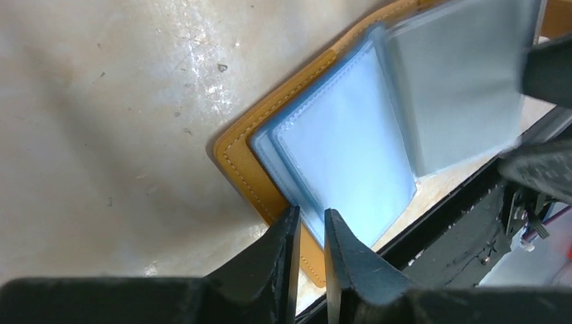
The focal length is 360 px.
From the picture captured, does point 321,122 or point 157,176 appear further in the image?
point 321,122

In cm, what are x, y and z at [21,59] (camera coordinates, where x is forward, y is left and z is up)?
(8.5, 6.0, 2.3)

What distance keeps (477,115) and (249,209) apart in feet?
0.381

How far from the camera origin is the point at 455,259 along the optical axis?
0.931ft

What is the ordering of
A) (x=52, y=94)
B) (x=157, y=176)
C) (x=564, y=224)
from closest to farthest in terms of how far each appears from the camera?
(x=52, y=94) → (x=157, y=176) → (x=564, y=224)

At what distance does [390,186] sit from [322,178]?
0.048 metres

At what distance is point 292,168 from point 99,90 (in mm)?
67

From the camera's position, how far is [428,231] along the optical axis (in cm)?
25.4

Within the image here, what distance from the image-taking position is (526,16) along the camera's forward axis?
0.138m

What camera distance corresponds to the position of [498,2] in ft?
0.441

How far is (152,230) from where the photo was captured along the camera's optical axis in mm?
120

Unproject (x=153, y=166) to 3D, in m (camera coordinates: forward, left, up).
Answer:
(0.112, 0.040, -0.002)

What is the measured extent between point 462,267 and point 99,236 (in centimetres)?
28.8

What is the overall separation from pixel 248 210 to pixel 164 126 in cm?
4.7

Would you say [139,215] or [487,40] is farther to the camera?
[487,40]

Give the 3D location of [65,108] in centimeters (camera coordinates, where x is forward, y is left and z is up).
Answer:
(9.4, 5.5, 1.3)

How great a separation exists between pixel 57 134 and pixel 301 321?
0.523ft

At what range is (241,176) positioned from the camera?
0.128 meters

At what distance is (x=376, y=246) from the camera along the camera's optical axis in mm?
210

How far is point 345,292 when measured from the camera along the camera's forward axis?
66 millimetres

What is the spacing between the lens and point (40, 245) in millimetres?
101

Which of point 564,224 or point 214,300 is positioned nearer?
point 214,300

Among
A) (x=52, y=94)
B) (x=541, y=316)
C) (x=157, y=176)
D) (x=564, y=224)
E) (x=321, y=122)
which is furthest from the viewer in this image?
(x=564, y=224)
